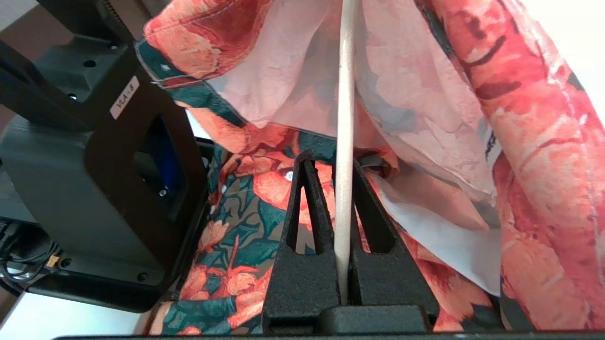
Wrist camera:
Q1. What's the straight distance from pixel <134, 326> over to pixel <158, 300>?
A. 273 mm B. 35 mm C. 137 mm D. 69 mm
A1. B.

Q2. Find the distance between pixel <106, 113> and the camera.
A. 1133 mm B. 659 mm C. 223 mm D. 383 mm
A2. C.

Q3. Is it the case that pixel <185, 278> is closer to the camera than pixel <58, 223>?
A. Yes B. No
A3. B.

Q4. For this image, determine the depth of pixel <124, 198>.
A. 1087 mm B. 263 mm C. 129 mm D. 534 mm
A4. B.

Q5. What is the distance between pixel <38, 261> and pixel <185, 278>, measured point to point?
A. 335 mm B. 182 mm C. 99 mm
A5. B.

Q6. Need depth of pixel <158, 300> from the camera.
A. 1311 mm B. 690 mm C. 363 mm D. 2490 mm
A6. C.

